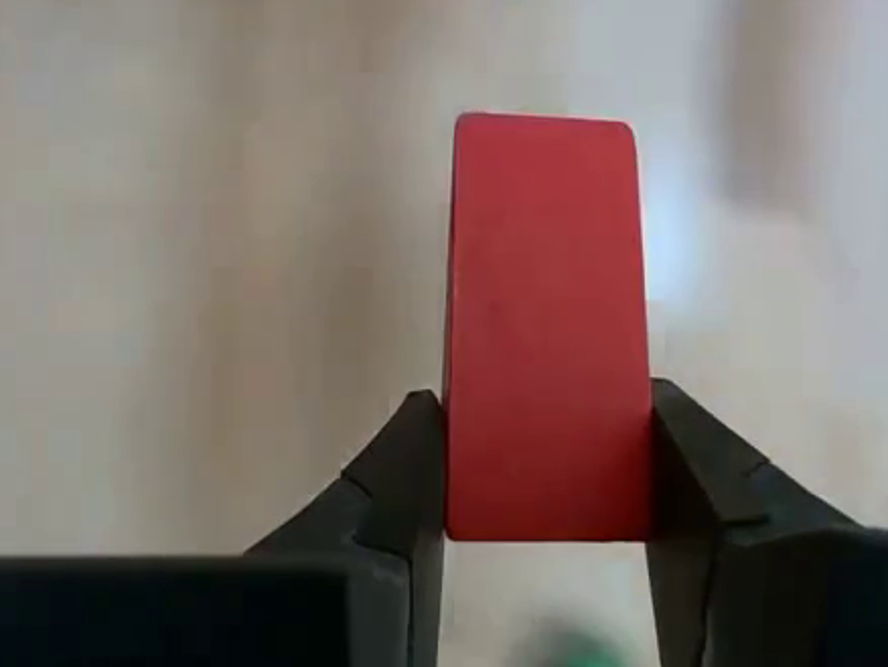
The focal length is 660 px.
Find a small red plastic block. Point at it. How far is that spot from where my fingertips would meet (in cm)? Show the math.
Where the fingertips would meet: at (509, 424), depth ≈ 10.9 cm
Small red plastic block: at (548, 402), depth ≈ 9.5 cm
Forward = object depth - fingertip depth = 9.5 - 10.9 = -1.4 cm
Right of the fingertips ≈ 0.4 cm
Down from the fingertips ≈ -0.6 cm
Straight-line distance = sqrt(forward^2 + right^2 + down^2) = sqrt((-1.4)^2 + 0.4^2 + (-0.6)^2) = 1.6 cm
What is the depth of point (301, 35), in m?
0.22
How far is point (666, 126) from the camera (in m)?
0.21
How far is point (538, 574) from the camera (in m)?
0.22
